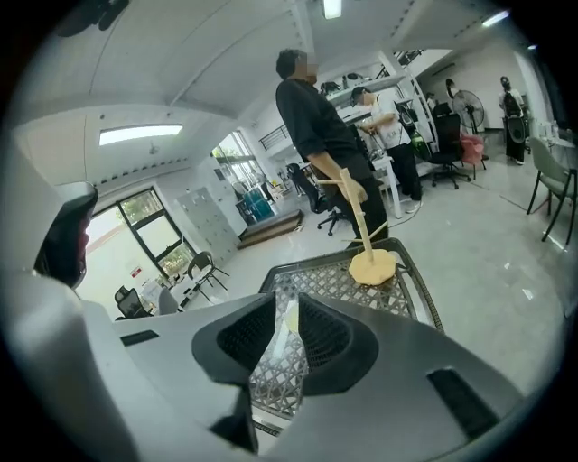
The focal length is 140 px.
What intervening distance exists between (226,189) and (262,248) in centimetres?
277.5

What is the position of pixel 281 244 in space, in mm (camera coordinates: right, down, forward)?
(-149, 289, 2412)

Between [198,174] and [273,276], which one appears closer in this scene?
[273,276]

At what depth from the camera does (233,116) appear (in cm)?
225.4

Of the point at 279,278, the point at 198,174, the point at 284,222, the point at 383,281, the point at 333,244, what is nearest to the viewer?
the point at 383,281

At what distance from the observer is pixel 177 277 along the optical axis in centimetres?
226.6

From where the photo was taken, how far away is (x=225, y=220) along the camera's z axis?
10.814 ft

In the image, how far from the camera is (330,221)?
2.246 m

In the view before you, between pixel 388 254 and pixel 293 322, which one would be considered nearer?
pixel 293 322

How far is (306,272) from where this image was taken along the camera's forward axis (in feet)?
1.882

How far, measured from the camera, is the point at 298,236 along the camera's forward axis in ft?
7.763

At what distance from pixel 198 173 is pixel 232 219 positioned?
1.761 metres

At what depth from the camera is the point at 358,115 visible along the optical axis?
1.557 m

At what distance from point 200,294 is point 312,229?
8.138 feet

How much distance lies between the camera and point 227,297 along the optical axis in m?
1.806

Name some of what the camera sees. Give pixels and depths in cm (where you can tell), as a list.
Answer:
- tan wooden stand (371, 267): 39.6 cm
- cup (289, 315)

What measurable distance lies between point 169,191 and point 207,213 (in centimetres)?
110.3

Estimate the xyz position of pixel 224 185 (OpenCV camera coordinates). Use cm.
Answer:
(-217.8, -145.4, 418.5)
